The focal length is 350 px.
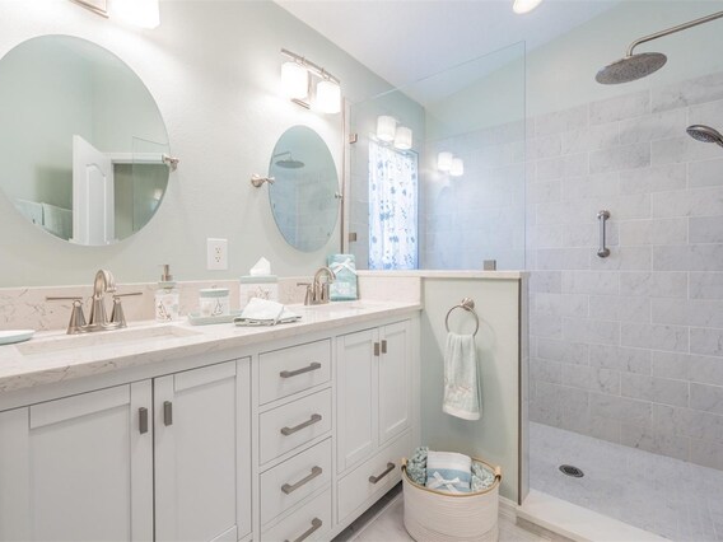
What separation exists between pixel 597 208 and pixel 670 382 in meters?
1.16

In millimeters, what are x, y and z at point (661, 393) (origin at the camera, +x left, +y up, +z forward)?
(-1832, -750, 2110)

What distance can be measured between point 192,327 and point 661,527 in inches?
81.3

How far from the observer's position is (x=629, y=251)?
7.26 ft

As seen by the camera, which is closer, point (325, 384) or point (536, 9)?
point (325, 384)

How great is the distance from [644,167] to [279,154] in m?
2.23

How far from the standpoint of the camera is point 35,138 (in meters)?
1.10

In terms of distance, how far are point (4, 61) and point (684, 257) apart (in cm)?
316

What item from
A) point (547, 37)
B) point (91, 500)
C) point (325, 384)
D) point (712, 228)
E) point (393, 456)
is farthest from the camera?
point (547, 37)

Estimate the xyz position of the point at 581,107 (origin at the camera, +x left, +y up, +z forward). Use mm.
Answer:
(-1526, 1137, 2407)

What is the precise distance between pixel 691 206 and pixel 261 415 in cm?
255

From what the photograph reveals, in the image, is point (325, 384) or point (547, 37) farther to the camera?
point (547, 37)

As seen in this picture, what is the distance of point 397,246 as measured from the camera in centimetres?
216

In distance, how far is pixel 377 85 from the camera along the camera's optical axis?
2.53 meters

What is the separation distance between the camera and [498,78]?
1828mm

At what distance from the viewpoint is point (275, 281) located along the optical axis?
1.53 m

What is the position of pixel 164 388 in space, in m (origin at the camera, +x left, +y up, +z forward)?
(0.48, -0.29, 0.86)

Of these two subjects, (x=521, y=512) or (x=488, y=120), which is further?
(x=488, y=120)

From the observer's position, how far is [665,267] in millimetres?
2094

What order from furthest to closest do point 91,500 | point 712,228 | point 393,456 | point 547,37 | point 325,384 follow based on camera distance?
point 547,37
point 712,228
point 393,456
point 325,384
point 91,500

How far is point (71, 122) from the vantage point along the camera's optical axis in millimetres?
1171

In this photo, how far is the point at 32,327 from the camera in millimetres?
1086

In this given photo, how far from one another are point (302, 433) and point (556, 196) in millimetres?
2333
